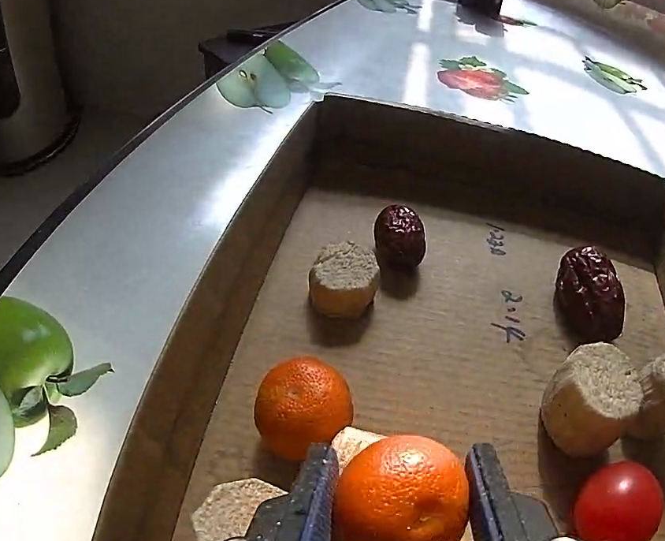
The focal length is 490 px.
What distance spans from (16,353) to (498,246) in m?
0.214

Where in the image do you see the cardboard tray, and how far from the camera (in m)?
(280, 169), 0.209 m

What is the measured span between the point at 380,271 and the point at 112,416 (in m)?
0.121

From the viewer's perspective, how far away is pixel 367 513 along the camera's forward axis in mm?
95

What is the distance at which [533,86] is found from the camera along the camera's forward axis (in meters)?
0.365

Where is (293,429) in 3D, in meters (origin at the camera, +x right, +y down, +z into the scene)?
(-0.012, 0.044, 0.131)

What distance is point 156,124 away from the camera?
0.823ft

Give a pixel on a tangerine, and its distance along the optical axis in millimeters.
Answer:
[401,500], 94 millimeters

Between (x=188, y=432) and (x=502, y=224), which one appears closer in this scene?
(x=188, y=432)

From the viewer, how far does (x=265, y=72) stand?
0.300 meters

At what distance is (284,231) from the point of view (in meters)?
0.220

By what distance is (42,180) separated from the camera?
1491mm

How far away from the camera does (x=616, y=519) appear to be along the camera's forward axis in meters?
0.107

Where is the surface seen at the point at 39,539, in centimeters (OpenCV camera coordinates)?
(-10.1, 8.2, 12.0)

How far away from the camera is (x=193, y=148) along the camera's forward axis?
0.242m

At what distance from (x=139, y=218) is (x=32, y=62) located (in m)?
1.666

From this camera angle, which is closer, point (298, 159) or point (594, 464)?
point (594, 464)

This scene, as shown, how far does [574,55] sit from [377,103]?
35.3cm

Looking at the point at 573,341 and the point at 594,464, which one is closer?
the point at 594,464
